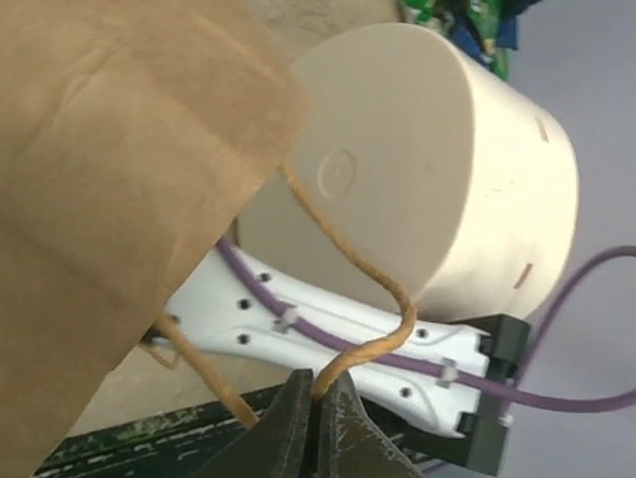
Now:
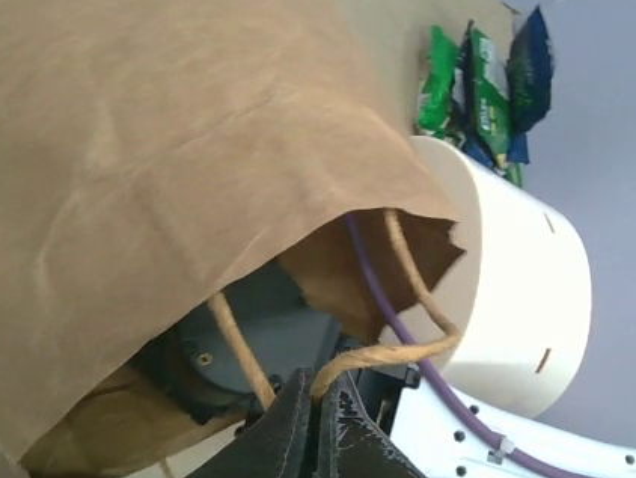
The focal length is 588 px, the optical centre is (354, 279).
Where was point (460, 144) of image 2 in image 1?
[447, 26]
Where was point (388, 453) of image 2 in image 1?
on the gripper
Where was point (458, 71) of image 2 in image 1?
out of view
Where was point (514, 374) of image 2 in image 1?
[491, 293]
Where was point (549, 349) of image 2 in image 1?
[530, 264]
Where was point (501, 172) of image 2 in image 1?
[487, 60]
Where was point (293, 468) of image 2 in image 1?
on the gripper
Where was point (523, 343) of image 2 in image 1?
[504, 260]
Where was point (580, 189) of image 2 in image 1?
[569, 80]
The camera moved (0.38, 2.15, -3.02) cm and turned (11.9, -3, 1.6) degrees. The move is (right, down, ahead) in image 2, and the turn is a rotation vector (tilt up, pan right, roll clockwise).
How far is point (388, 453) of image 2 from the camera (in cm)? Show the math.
In image 1: it moves with the camera, so can't triangulate
Depth ≈ 8.9 cm
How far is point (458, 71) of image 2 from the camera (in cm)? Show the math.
In image 1: out of view, so can't triangulate
Depth ≈ 74.7 cm
